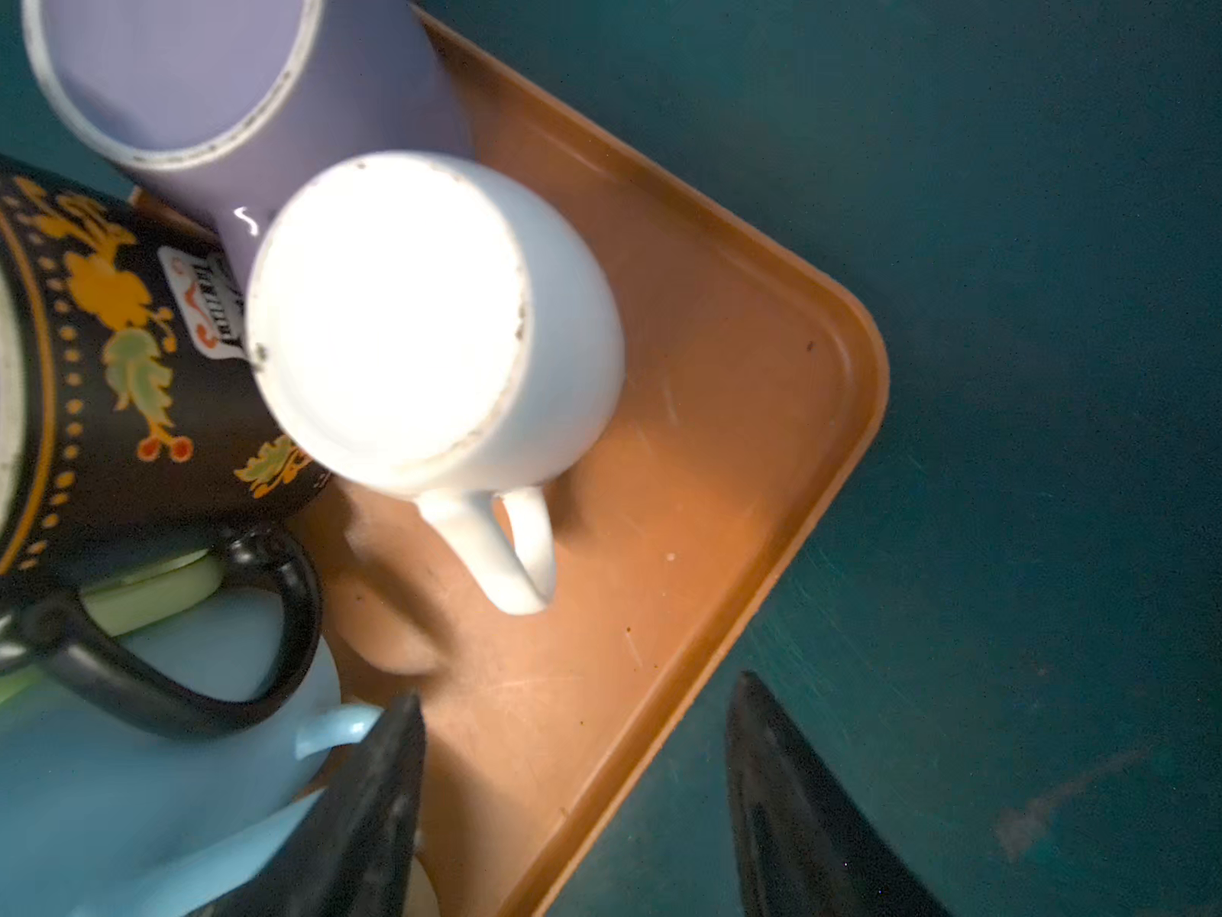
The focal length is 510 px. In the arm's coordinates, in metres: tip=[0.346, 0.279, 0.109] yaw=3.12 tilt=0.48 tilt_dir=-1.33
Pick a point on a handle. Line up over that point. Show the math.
Handle: pixel (510, 568)
Going straight down, the gripper lands at: (587, 577)
Gap right in the picture ≈ -0.014 m
Gap up in the picture ≈ 0.019 m
Picture right, in the arm's axes = (cos(yaw), sin(yaw)) = (cos(3.12), sin(3.12)) = (-1.000, 0.022)
Picture up, in the arm's axes = (-sin(yaw), cos(yaw)) = (-0.022, -1.000)
Move = gap right × picture right + gap up × picture up = -0.014 × (-1.000, 0.022) + 0.019 × (-0.022, -1.000) = (0.014, -0.019) m
Goal = tip + move = (0.346, 0.279) + (0.014, -0.019) = (0.360, 0.260) m
Length of the move = √(0.014² + (-0.019)²) = 0.024 m
Lined up to begin with (within 0.02 m)? 0.024 ≥ 0.02, so no
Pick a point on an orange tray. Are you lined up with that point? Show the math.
Orange tray: pixel (688, 507)
Going straight down, the gripper lands at: (587, 577)
Gap right in the picture ≈ 0.035 m
Gap up in the picture ≈ 0.025 m
Picture right, in the arm's axes = (cos(yaw), sin(yaw)) = (cos(3.12), sin(3.12)) = (-1.000, 0.022)
Picture up, in the arm's axes = (-sin(yaw), cos(yaw)) = (-0.022, -1.000)
Move = gap right × picture right + gap up × picture up = 0.035 × (-1.000, 0.022) + 0.025 × (-0.022, -1.000) = (-0.036, -0.024) m
Goal = tip + move = (0.346, 0.279) + (-0.036, -0.024) = (0.310, 0.255) m
Length of the move = √((-0.036)² + (-0.024)²) = 0.043 m
Lined up (within 0.02 m)? 0.043 ≥ 0.02, so no
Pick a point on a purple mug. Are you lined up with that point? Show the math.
Purple mug: pixel (224, 100)
Going straight down, the gripper lands at: (587, 577)
Gap right in the picture ≈ -0.073 m
Gap up in the picture ≈ 0.116 m
Picture right, in the arm's axes = (cos(yaw), sin(yaw)) = (cos(3.12), sin(3.12)) = (-1.000, 0.022)
Picture up, in the arm's axes = (-sin(yaw), cos(yaw)) = (-0.022, -1.000)
Move = gap right × picture right + gap up × picture up = -0.073 × (-1.000, 0.022) + 0.116 × (-0.022, -1.000) = (0.070, -0.118) m
Goal = tip + move = (0.346, 0.279) + (0.070, -0.118) = (0.416, 0.161) m
Length of the move = √(0.070² + (-0.118)²) = 0.137 m
Lined up (within 0.02 m)? 0.137 ≥ 0.02, so no
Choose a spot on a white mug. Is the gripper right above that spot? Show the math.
White mug: pixel (438, 338)
Going straight down, the gripper lands at: (587, 577)
Gap right in the picture ≈ -0.017 m
Gap up in the picture ≈ 0.065 m
Picture right, in the arm's axes = (cos(yaw), sin(yaw)) = (cos(3.12), sin(3.12)) = (-1.000, 0.022)
Picture up, in the arm's axes = (-sin(yaw), cos(yaw)) = (-0.022, -1.000)
Move = gap right × picture right + gap up × picture up = -0.017 × (-1.000, 0.022) + 0.065 × (-0.022, -1.000) = (0.016, -0.065) m
Goal = tip + move = (0.346, 0.279) + (0.016, -0.065) = (0.362, 0.214) m
Length of the move = √(0.016² + (-0.065)²) = 0.067 m
Lined up (within 0.02 m)? 0.067 ≥ 0.02, so no
